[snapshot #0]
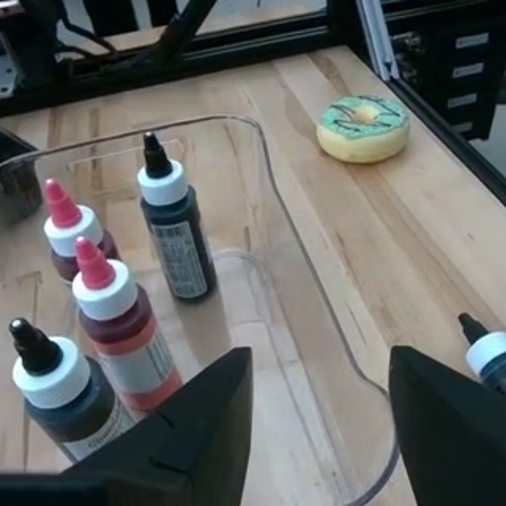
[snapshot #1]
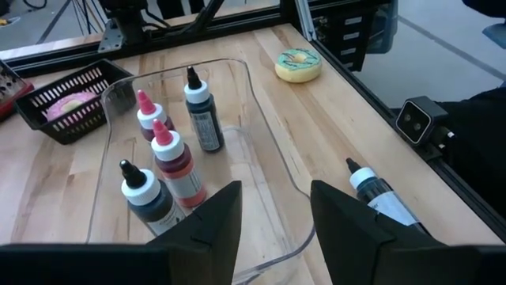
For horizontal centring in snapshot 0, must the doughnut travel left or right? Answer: left
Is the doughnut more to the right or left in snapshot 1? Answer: left
